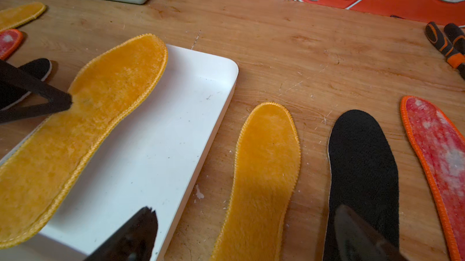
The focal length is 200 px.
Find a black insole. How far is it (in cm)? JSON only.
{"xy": [365, 187], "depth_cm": 22.2}
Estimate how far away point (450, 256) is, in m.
0.190
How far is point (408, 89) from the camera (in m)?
0.325
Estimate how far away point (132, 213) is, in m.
0.204
